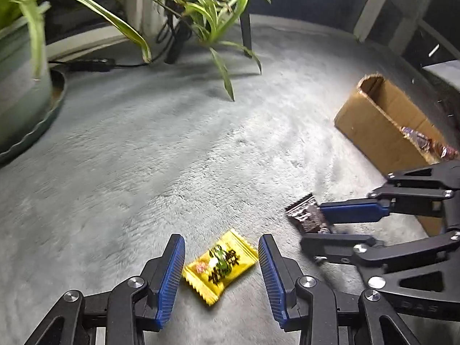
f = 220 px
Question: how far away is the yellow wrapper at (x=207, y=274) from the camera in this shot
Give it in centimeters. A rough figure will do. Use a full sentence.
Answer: The z-distance from the camera to the yellow wrapper at (x=207, y=274) is 12 centimeters.

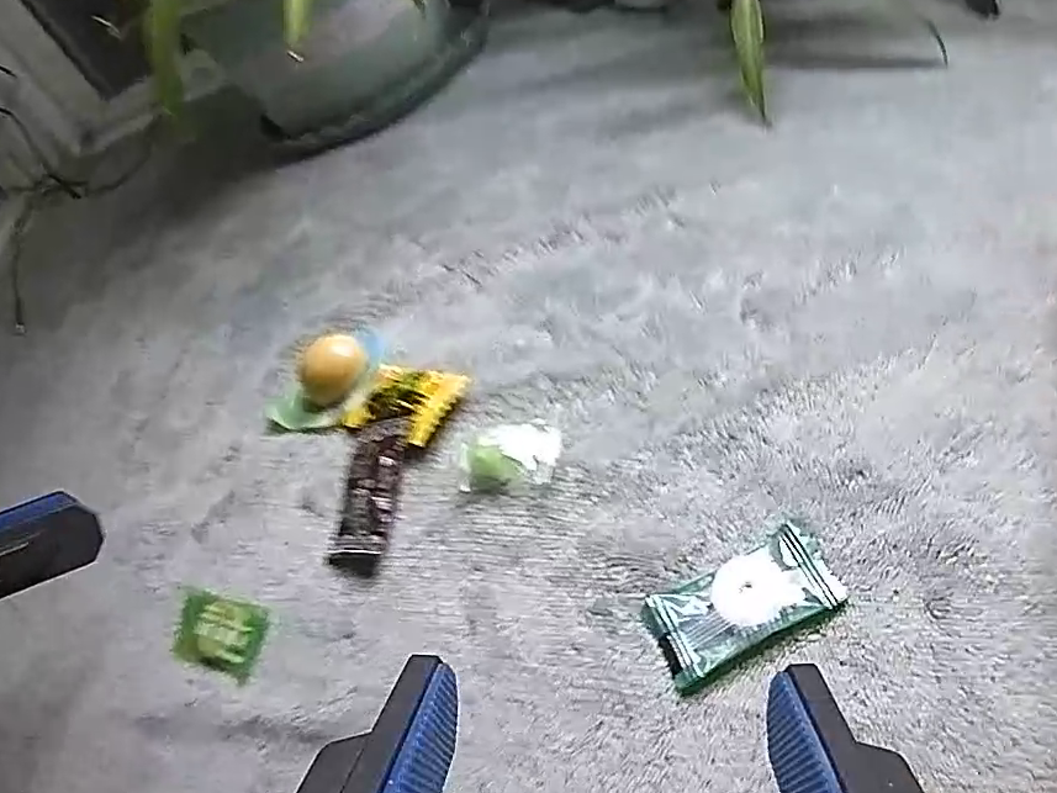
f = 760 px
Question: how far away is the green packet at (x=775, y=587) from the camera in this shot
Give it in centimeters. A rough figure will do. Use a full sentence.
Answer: The z-distance from the camera to the green packet at (x=775, y=587) is 19 centimeters.

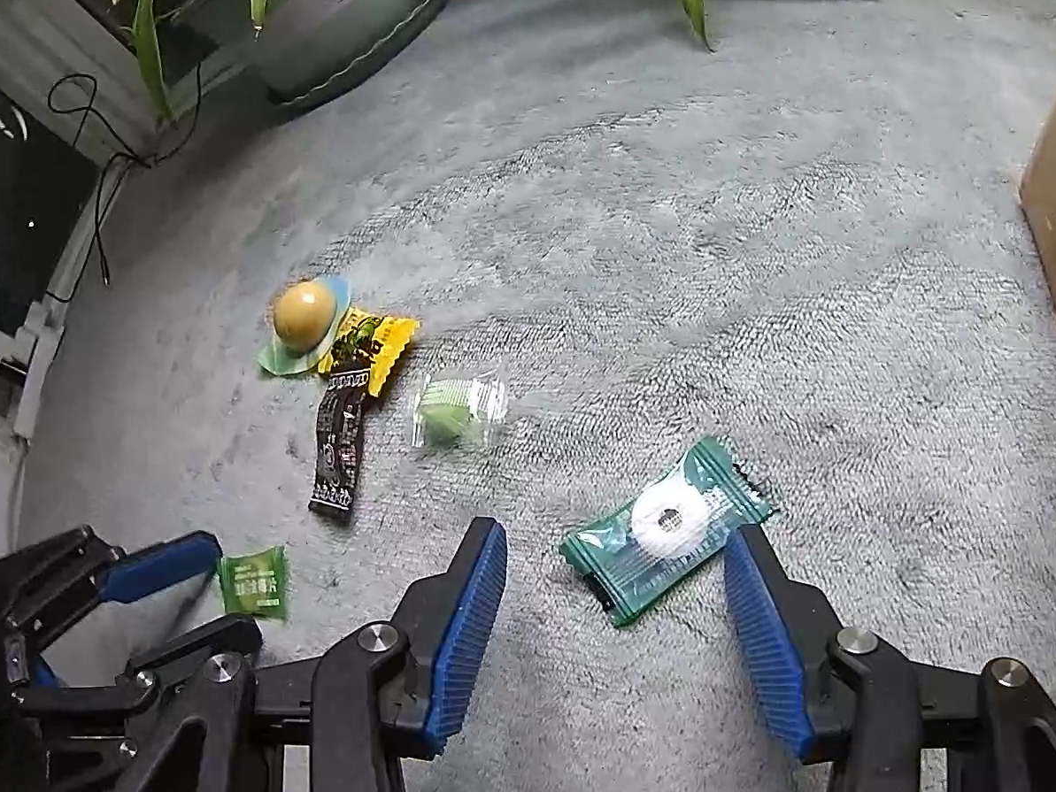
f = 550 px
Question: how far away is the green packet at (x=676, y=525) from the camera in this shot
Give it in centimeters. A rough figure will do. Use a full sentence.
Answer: The z-distance from the camera to the green packet at (x=676, y=525) is 13 centimeters.

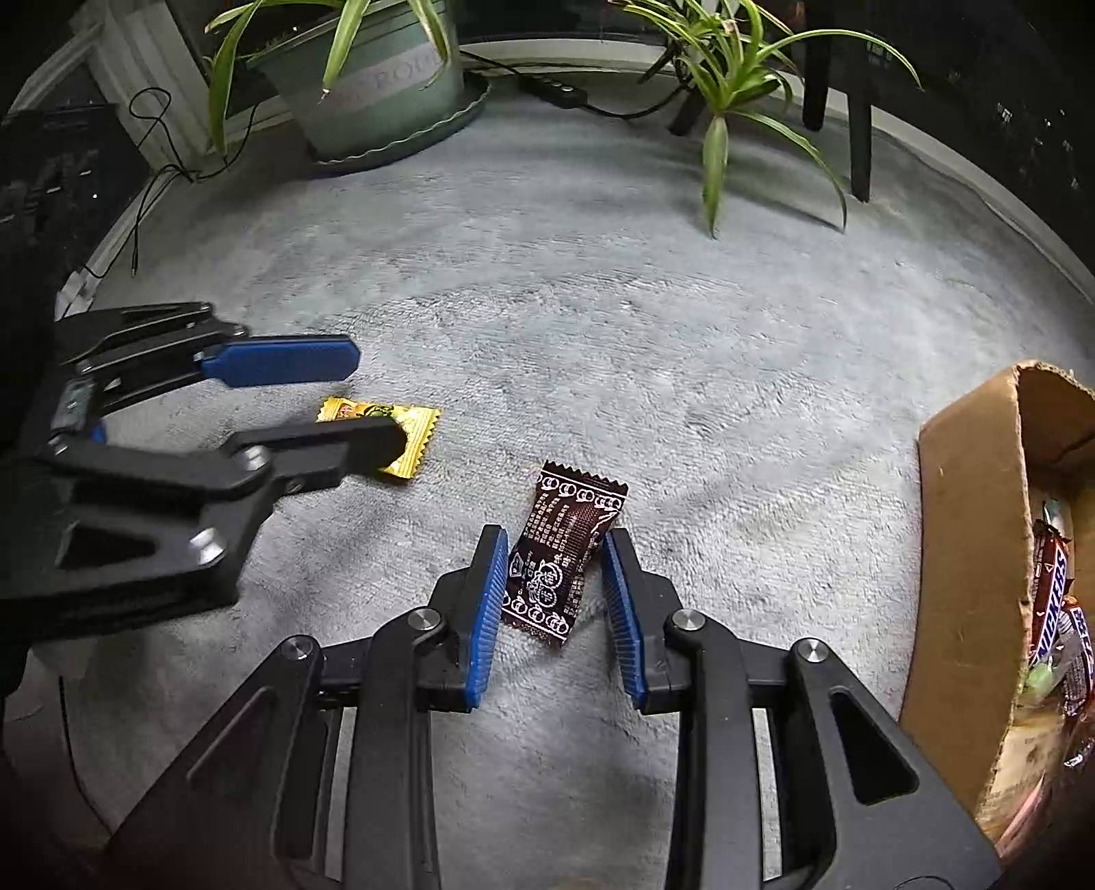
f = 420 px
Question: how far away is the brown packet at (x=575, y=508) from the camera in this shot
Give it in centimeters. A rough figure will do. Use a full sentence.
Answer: The z-distance from the camera to the brown packet at (x=575, y=508) is 12 centimeters.

